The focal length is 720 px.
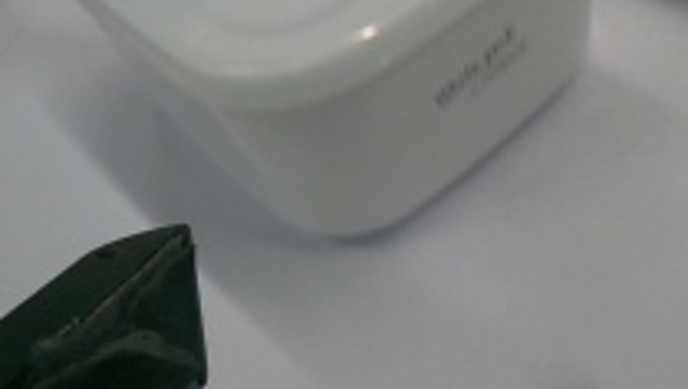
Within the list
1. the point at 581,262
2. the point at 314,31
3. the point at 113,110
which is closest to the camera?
the point at 314,31

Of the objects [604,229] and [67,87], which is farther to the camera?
[67,87]

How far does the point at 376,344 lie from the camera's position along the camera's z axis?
17.0 cm

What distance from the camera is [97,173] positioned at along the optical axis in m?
0.229

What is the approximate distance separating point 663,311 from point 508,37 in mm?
73

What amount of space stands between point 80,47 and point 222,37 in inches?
5.64

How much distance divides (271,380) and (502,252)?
63 millimetres

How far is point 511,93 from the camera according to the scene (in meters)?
0.180

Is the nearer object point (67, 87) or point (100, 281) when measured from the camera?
point (100, 281)

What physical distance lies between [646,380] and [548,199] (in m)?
0.054

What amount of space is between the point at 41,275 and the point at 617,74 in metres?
0.171

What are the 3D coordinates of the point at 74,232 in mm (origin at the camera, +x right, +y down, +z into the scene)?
(-74, 11, 217)

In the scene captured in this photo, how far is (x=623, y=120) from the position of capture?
0.621 feet

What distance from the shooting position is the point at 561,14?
0.176m

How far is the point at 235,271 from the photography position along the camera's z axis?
194 mm

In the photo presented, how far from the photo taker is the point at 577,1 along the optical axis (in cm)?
17.8

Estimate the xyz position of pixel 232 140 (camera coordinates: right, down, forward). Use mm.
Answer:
(-24, -12, 168)

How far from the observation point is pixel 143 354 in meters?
0.079

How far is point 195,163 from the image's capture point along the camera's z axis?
0.222 metres

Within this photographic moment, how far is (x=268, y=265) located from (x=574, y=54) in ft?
0.329

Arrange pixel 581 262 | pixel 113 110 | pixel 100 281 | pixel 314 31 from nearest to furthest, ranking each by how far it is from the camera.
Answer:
1. pixel 100 281
2. pixel 314 31
3. pixel 581 262
4. pixel 113 110

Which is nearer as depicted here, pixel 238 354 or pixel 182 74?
pixel 182 74

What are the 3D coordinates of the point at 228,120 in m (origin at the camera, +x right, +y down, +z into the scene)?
(-0.023, -0.015, 0.157)
